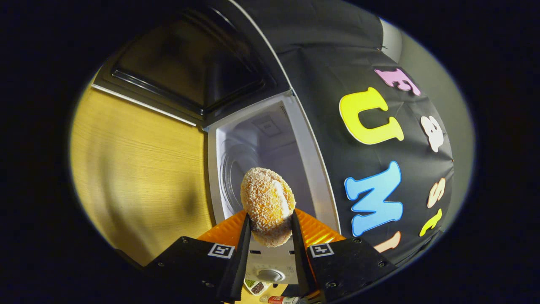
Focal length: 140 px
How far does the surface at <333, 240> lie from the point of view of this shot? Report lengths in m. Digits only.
0.071
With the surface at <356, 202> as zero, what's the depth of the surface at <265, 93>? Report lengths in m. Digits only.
-0.223
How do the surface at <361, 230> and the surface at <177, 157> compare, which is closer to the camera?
surface at <177, 157>
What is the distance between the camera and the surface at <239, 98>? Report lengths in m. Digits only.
0.240
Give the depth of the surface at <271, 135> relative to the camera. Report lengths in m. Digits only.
0.442
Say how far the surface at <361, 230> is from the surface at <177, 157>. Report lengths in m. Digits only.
0.745
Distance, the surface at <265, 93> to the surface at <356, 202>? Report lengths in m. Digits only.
0.575
